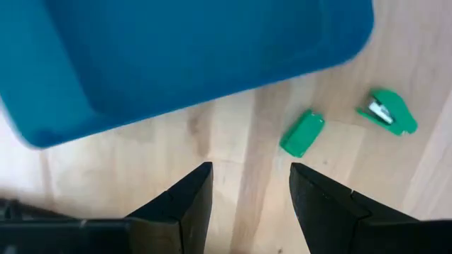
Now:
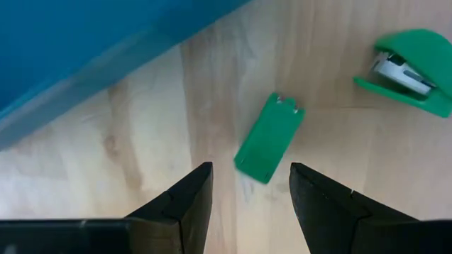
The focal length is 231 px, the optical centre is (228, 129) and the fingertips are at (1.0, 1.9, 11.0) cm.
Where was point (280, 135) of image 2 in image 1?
[310, 132]
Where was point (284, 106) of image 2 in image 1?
[315, 117]
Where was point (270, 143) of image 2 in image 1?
[305, 135]
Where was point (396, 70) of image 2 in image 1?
[376, 108]
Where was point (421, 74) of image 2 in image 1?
[389, 112]
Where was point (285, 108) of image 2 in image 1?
[316, 119]
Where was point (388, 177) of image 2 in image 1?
[367, 167]
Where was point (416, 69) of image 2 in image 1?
[387, 109]
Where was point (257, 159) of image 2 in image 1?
[295, 143]
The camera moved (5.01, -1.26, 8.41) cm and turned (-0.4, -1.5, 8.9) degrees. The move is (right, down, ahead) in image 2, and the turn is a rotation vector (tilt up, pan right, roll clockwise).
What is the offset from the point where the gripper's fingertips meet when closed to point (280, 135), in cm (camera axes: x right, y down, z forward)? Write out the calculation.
Match in image 1: (310, 132)
Lens distortion: small
Without the rotation = (310, 132) rotated by (0.4, 1.5, -8.9) degrees = (316, 117)
Shift in x = 316 - 280 = 36 px
Pixels from centre = 316 - 228 = 88 px
Depth = (focal length * move right - pixels from centre * move ahead) / shift = (231 * 5.01 - 88 * 8.41) / 36 = (1157.31 - 740.08) / 36 = 417.23 / 36 = 11.6 cm
Right of the camera = (x - centre x) * depth / focal length = (280 - 228) * 11.6 / 231 = 2.6 cm
Down from the camera = (y - centre y) * depth / focal length = (135 - 129) * 11.6 / 231 = 0.3 cm
From the fingertips = (right, down, depth) - fingertips = (2.6, 0.3, 11.6) - (1.0, 1.9, 11.0) = (1.6, -1.6, 0.6) cm
Between the fingers? maybe
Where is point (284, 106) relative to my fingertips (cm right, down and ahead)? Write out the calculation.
Match in image 1: (315, 117)
Lens distortion: small
Without the rotation = (315, 117) rotated by (0.4, 1.5, -8.9) degrees = (319, 101)
Shift in x = 319 - 284 = 35 px
Pixels from centre = 319 - 228 = 91 px
Depth = (focal length * move right - pixels from centre * move ahead) / shift = (231 * 5.01 - 91 * 8.41) / 35 = (1157.31 - 765.31) / 35 = 392 / 35 = 11.2 cm
Right of the camera = (x - centre x) * depth / focal length = (284 - 228) * 11.2 / 231 = 2.7 cm
Down from the camera = (y - centre y) * depth / focal length = (106 - 129) * 11.2 / 231 = -1.1 cm
From the fingertips = (right, down, depth) - fingertips = (2.7, -1.1, 11.2) - (1.0, 1.9, 11.0) = (1.7, -3.0, 0.2) cm
Between the fingers? no
